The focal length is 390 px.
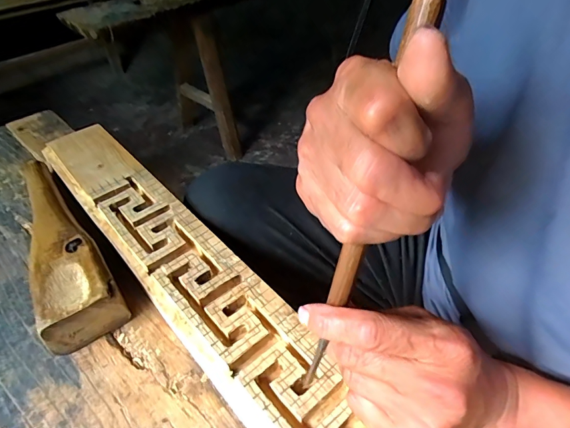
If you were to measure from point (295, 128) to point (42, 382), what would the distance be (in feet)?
4.119

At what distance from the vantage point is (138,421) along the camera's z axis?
0.958 ft

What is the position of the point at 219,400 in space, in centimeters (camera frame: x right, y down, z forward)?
(-5.1, 14.5, 30.1)

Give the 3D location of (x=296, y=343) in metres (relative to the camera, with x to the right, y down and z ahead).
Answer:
(0.009, 0.101, 0.303)

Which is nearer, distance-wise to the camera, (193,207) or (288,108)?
(193,207)

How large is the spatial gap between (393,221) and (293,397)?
0.530ft

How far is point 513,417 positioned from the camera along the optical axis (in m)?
0.252

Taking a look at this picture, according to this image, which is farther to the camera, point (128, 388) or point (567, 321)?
point (128, 388)

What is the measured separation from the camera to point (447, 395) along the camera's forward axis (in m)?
0.207

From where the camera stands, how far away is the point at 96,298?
0.315m

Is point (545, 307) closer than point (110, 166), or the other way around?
point (545, 307)

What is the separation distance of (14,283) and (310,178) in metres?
0.346

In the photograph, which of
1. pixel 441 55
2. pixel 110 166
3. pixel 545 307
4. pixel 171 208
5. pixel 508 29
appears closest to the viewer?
pixel 441 55

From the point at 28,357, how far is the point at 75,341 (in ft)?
0.149

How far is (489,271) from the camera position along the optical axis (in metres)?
0.297

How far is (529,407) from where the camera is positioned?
253 mm

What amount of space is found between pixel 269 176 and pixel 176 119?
118.6 cm

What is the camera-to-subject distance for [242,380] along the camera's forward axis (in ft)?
0.925

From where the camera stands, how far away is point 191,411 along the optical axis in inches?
11.67

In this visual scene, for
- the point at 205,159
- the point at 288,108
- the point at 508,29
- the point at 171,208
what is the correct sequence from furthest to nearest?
the point at 288,108 > the point at 205,159 > the point at 171,208 > the point at 508,29

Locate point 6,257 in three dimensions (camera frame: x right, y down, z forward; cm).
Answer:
(-29.7, 4.7, 41.0)

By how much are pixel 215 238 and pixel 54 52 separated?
1.849 m

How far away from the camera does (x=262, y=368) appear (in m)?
0.289
